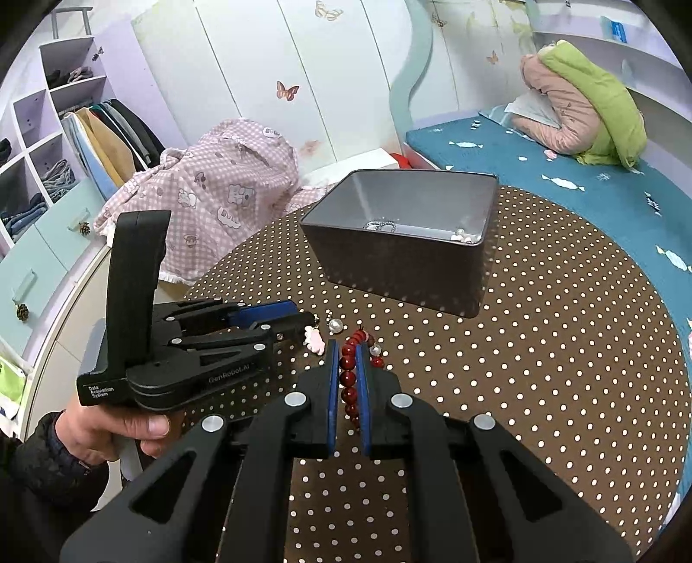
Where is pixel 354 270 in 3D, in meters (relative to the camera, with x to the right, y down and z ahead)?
(0.007, -0.010, 0.217)

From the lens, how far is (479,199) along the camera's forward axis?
20.0 centimetres

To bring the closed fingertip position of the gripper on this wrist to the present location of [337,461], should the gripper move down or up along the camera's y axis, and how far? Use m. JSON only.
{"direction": "down", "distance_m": 0.075}

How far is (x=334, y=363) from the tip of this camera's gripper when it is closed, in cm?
3.2

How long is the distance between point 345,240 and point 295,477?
0.17 metres

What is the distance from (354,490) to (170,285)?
1089 mm

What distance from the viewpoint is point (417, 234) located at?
26.1cm

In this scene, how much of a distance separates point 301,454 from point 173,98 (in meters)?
1.66

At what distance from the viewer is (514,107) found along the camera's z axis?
0.92 m

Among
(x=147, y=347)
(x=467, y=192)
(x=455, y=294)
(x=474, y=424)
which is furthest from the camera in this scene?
(x=467, y=192)

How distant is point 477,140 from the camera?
1.03 m

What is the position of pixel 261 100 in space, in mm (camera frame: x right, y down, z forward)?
(-444, -949, 1111)

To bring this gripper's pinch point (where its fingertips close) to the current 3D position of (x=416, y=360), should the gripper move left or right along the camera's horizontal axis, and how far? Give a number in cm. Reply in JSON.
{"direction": "right", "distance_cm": 4.7}

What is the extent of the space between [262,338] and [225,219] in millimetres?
723

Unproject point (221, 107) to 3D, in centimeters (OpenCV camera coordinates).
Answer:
(-66.1, -92.7, 108.7)

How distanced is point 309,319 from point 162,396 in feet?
0.42

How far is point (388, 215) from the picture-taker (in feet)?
0.91

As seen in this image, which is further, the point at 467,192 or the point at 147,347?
the point at 467,192

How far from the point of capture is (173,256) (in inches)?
31.18

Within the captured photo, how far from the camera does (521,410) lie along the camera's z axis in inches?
4.81

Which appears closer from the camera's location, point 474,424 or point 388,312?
point 474,424

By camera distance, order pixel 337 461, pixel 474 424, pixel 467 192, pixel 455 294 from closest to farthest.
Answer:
1. pixel 474 424
2. pixel 337 461
3. pixel 455 294
4. pixel 467 192

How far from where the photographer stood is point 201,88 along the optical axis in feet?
3.22

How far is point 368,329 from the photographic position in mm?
205

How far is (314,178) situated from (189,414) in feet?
4.24

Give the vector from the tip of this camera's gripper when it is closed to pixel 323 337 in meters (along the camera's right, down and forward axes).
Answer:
(-0.019, 0.008, 0.084)
